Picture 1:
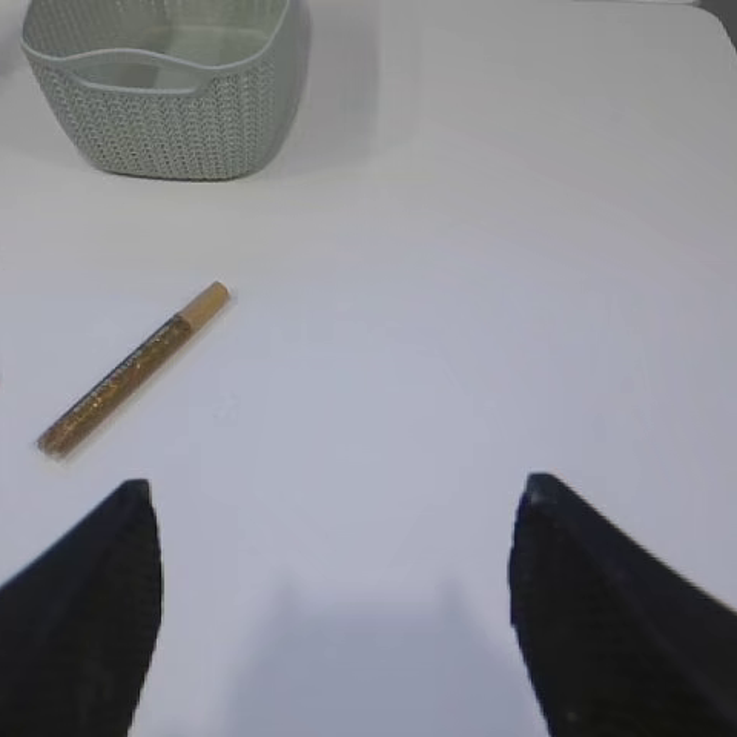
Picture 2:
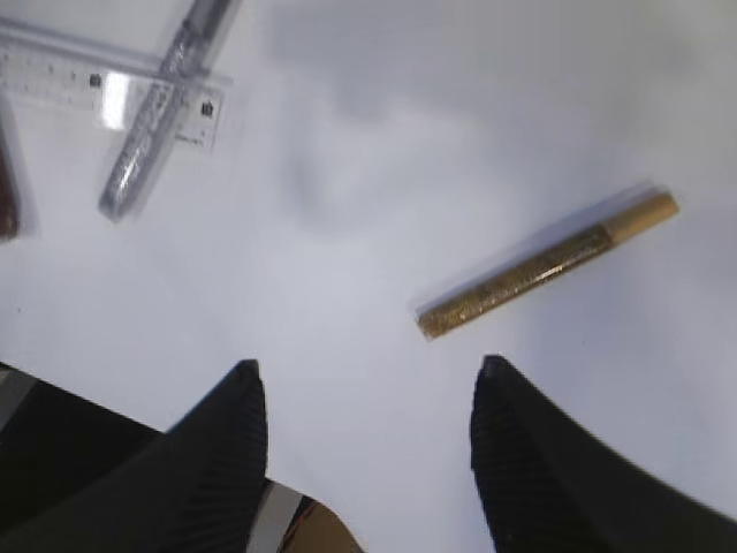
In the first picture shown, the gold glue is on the left.
